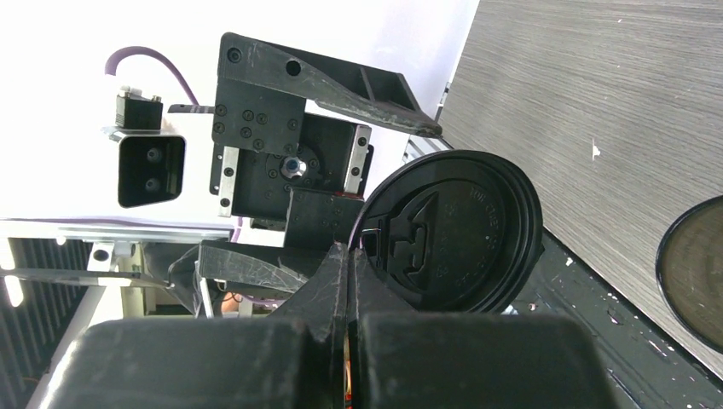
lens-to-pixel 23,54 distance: 54.2 cm
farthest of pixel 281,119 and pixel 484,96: pixel 484,96
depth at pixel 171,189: 22.6 cm
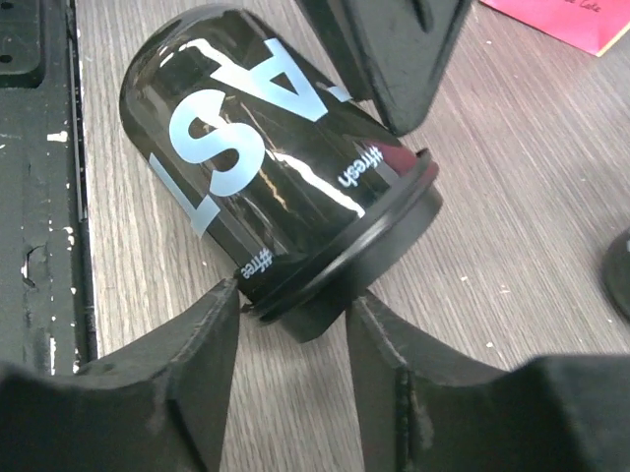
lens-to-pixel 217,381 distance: 10.6 cm
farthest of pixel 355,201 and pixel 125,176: pixel 125,176
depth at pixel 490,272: 22.7 cm
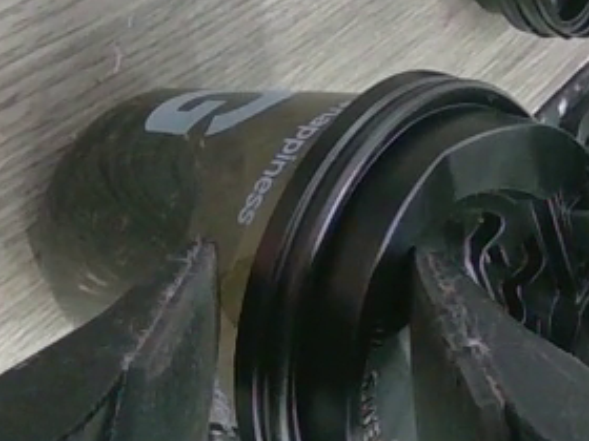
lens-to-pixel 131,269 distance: 18.3 cm
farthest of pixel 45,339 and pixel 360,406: pixel 45,339
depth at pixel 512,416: 7.8 cm
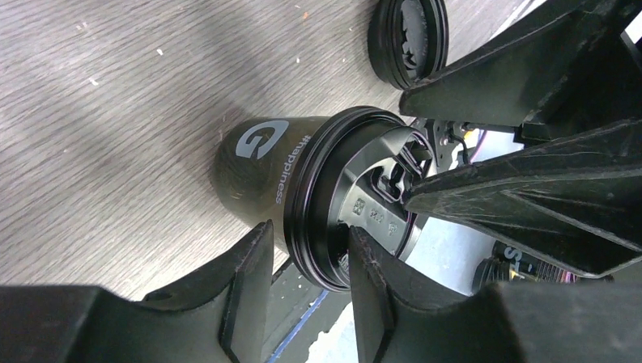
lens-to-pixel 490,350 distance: 3.5 cm
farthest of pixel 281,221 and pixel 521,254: pixel 521,254
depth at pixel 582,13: 13.5 cm
